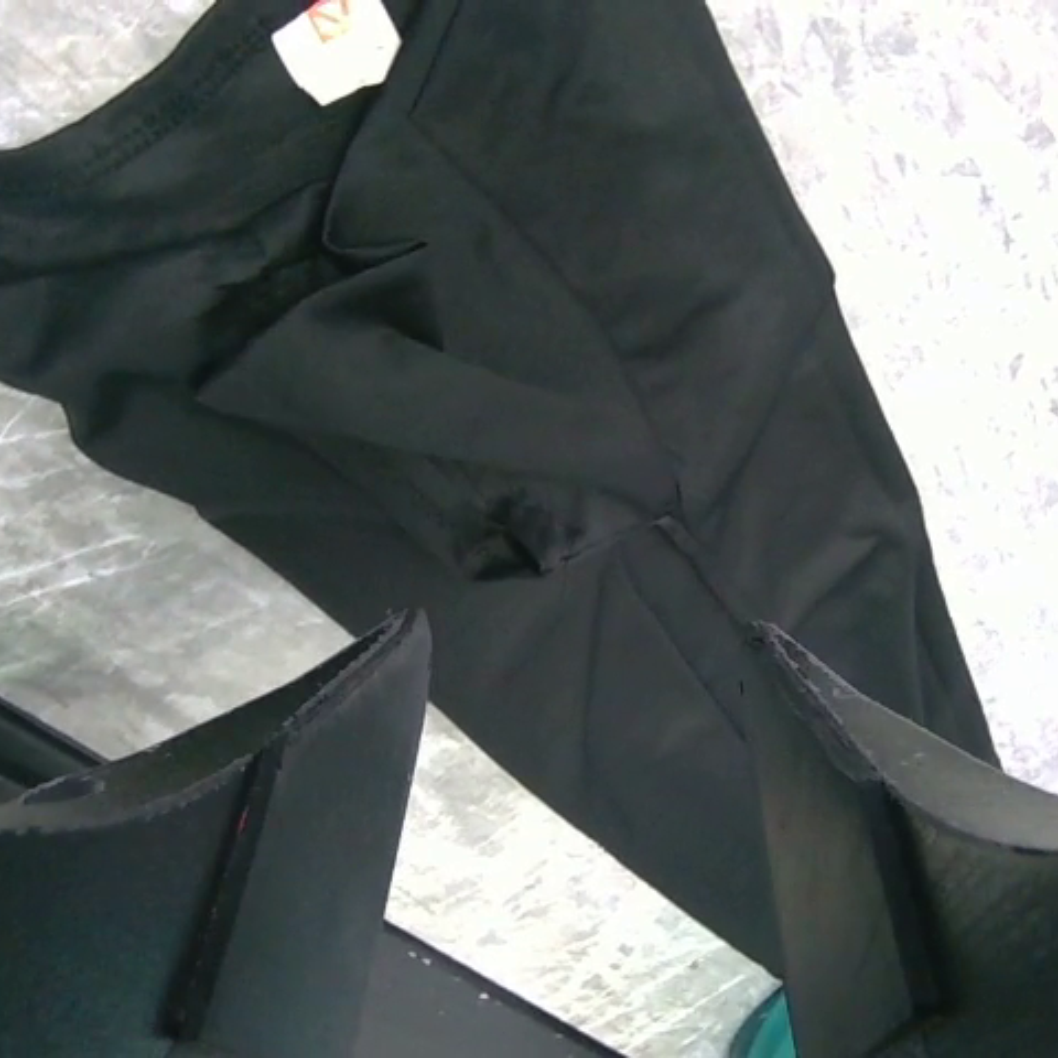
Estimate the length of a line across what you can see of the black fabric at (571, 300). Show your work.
Physical span ≈ 22.6 cm
Edges: (333, 614), (738, 82)
Span in the image = √((738 - 333)² + (614 - 82)²) = 669 px
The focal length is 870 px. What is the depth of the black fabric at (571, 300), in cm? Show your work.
Distance from the camera = focal length · physical span / span in the image = 870 · 22.6 / 669 = 29.4 cm
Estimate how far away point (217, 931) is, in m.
0.074
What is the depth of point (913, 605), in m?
0.467
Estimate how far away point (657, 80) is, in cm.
27.3
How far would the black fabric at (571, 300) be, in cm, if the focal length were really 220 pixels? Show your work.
Distance from the camera = focal length · physical span / span in the image = 220 · 22.6 / 669 = 7.4 cm
